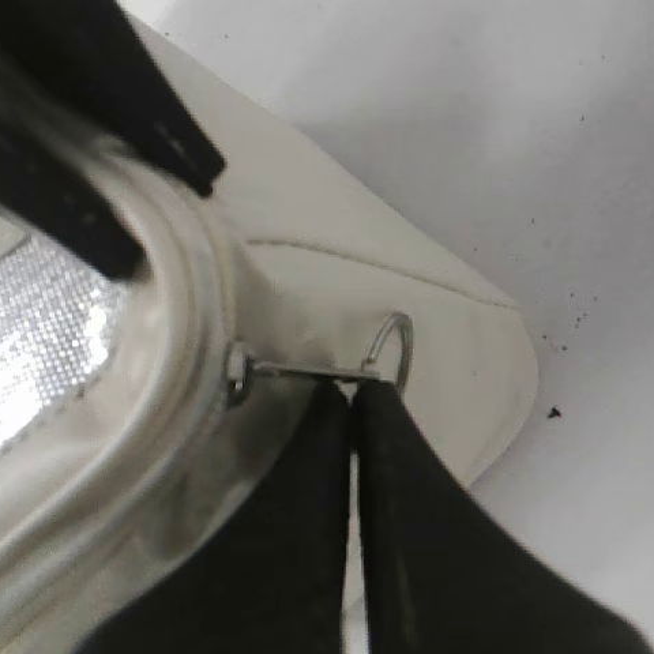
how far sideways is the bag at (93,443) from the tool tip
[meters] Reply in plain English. I need to move sideways to line up with the bag at (93,443), and the move is 0.039 meters left.
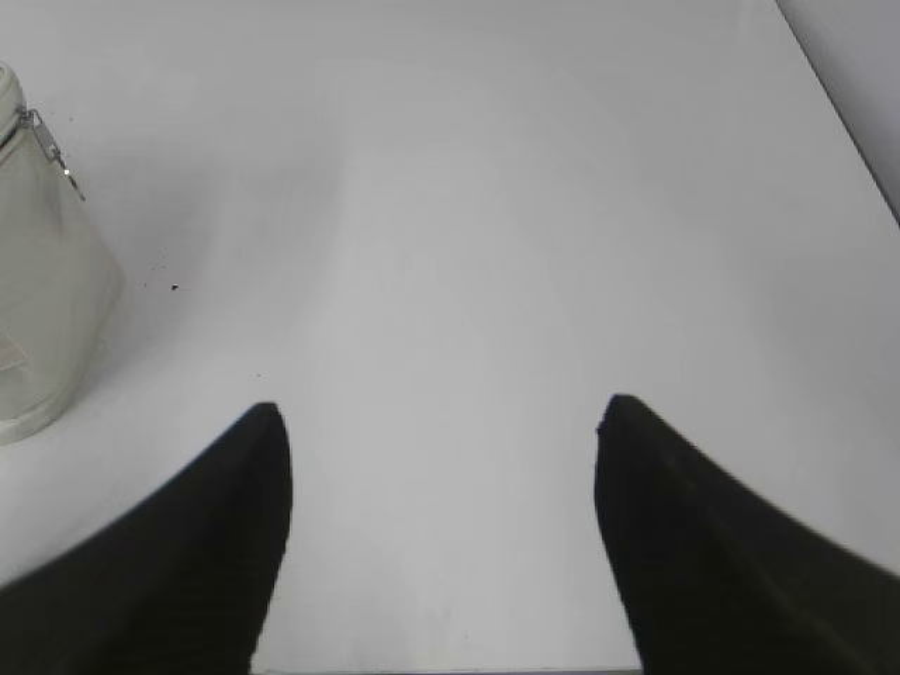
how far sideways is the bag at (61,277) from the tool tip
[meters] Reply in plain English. I need to move sideways to line up with the bag at (61,277), and the move is 0.186 meters left.
